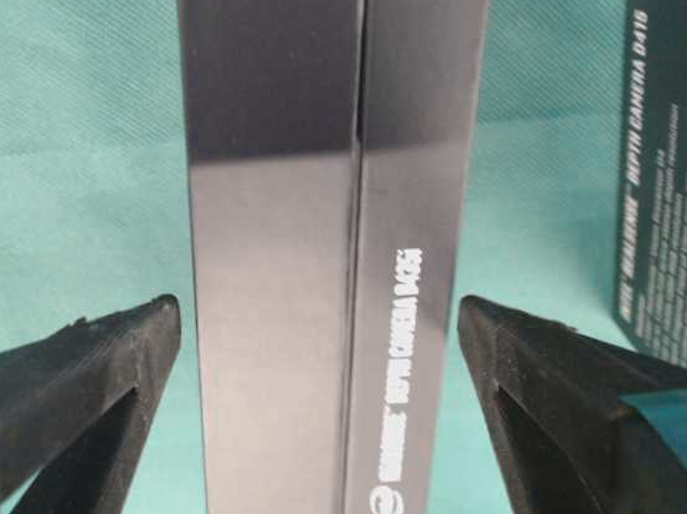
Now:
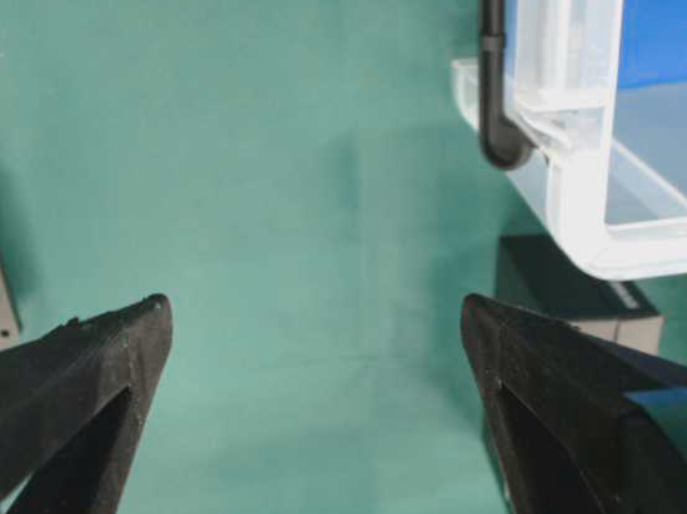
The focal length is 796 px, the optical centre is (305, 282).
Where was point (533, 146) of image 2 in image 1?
out of view
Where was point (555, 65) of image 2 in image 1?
out of view
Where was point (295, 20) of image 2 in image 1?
out of view
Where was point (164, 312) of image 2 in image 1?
on the gripper
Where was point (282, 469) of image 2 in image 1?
out of view
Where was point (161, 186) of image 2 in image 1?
out of view
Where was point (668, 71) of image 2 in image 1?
out of view
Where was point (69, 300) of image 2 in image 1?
out of view
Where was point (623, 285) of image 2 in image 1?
out of view
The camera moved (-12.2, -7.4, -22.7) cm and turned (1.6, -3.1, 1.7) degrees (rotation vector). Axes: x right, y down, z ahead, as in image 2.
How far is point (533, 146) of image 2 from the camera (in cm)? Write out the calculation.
Same point in image 1: out of view, so can't triangulate
Estimated depth ~ 28.3 cm
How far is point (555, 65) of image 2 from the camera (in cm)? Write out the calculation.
Same point in image 1: out of view, so can't triangulate
Estimated depth ~ 22.6 cm
